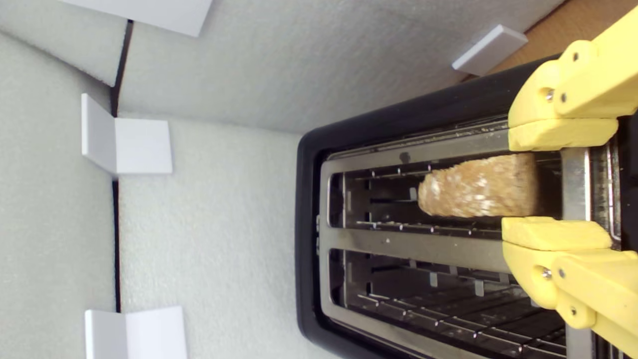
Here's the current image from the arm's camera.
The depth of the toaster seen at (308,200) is 374 mm.
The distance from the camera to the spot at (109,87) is 414 mm.
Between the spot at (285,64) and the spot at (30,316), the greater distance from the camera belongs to the spot at (285,64).
